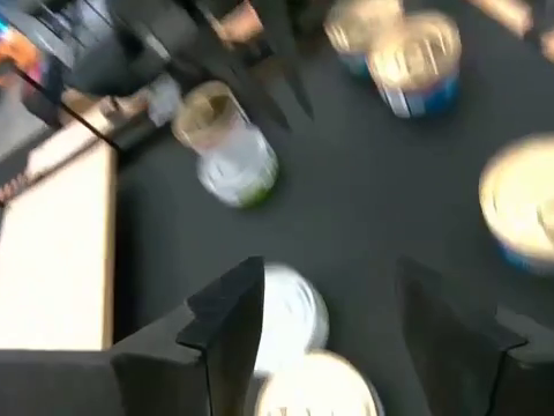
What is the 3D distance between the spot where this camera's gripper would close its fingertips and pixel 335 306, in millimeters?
218

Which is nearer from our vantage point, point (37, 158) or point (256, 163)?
point (256, 163)

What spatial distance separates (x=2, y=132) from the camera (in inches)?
120.15

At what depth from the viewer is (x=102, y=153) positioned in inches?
20.59

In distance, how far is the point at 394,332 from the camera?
0.282 m

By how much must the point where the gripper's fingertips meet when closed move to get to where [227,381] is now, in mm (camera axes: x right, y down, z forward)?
(-25, 13, -38)

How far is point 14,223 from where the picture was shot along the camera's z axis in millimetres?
551

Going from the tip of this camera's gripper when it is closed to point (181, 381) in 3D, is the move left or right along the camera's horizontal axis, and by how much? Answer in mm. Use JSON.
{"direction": "left", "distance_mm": 29}

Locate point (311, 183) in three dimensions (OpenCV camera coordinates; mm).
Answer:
(36, -26, 389)

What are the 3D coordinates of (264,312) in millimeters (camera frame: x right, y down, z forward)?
(-9, 85, 304)

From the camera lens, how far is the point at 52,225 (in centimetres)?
49.9

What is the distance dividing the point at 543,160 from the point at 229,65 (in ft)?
0.720

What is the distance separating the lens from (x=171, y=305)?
39.9 cm

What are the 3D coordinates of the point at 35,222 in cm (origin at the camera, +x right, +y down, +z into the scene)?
(-32.9, 2.0, 52.4)

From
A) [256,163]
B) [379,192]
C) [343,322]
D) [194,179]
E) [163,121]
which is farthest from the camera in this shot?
[163,121]

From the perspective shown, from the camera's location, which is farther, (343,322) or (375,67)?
(375,67)

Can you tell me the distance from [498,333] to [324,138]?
0.365 meters

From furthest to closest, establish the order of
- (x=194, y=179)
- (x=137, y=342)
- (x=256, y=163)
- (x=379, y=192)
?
(x=194, y=179) > (x=256, y=163) > (x=379, y=192) > (x=137, y=342)

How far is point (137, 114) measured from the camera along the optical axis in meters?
0.590

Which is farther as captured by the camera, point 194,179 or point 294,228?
point 194,179

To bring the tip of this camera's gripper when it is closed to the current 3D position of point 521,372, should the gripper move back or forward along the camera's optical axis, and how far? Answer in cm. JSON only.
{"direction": "back", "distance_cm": 5.5}

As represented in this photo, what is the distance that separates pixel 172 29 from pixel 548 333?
21.0 cm

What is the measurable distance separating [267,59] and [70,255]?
35.7 cm

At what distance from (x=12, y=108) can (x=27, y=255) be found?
3425mm

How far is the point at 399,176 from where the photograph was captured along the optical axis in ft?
1.129

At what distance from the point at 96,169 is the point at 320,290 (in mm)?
356

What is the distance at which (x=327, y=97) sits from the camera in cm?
43.9
